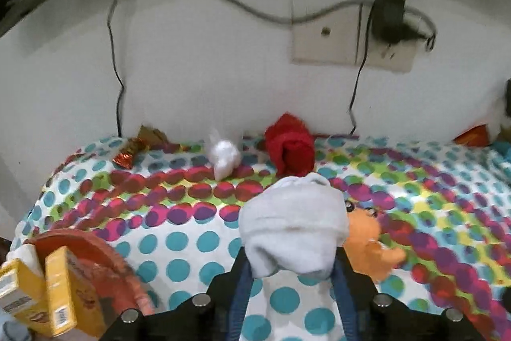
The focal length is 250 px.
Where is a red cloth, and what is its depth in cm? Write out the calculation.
Pixel: (289, 141)
Endpoints: (269, 155), (312, 136)
Size in pixels = √((312 - 269)² + (155 - 136)²) = 47 px
True size ≈ 5.5 cm
Depth = focal length × true size / size in pixels = 250 × 5.5 / 47 = 29.3 cm
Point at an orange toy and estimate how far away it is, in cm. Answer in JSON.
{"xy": [369, 258], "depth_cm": 17.1}
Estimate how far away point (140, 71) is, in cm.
28.0
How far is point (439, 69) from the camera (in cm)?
29.0
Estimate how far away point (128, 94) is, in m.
0.302
